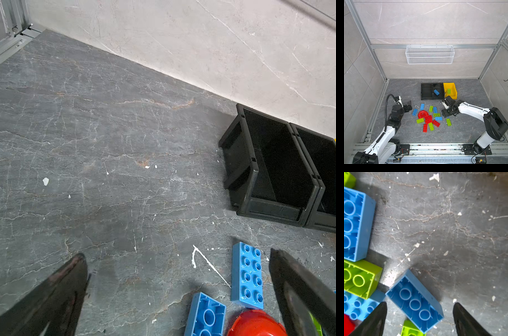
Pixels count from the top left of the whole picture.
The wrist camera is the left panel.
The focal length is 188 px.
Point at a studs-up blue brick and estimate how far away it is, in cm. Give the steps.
Pixel: (247, 274)
Opposite edges: (232, 275), (261, 275)
Size in pixels = 261 - 232 = 29 px
Physical size ≈ 3.8 cm
Distance = focal length × physical size / size in pixels = 188 × 3.8 / 29 = 24.6 cm
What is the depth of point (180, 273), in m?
0.228
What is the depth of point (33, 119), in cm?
27.3
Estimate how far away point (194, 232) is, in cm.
26.2
